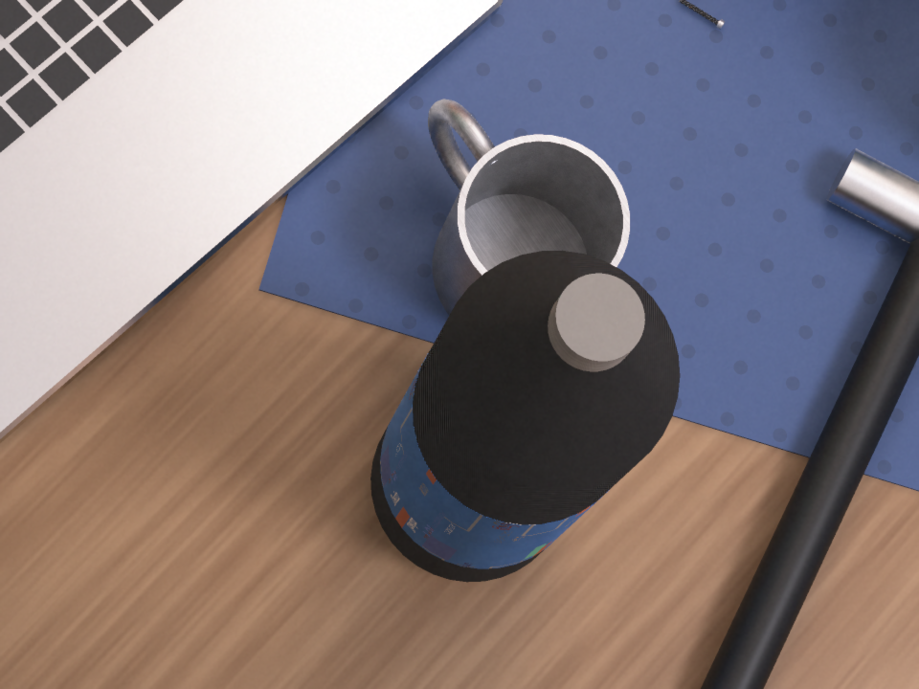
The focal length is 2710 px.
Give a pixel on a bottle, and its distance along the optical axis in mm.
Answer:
(524,414), 936 mm

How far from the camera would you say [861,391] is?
3.944 ft

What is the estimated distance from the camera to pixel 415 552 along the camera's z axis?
1.162 m

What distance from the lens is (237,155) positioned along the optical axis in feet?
3.938

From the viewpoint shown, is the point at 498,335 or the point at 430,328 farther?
the point at 430,328

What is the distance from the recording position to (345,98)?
1213 millimetres

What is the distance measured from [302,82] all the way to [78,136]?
0.103 metres

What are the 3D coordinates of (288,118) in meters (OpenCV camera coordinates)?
(-0.076, -0.101, 1.207)

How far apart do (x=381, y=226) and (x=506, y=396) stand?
11.47 inches

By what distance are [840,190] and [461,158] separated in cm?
17.4

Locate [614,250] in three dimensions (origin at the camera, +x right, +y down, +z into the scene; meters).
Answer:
(0.066, -0.040, 1.154)

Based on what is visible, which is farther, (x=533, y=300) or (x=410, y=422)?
(x=410, y=422)

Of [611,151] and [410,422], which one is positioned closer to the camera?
[410,422]

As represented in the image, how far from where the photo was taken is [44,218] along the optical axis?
3.877 feet

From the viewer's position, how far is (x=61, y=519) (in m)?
1.167

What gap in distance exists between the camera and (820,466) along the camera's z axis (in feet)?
3.913

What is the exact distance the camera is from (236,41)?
121.2 cm

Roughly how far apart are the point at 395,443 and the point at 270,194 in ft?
0.524
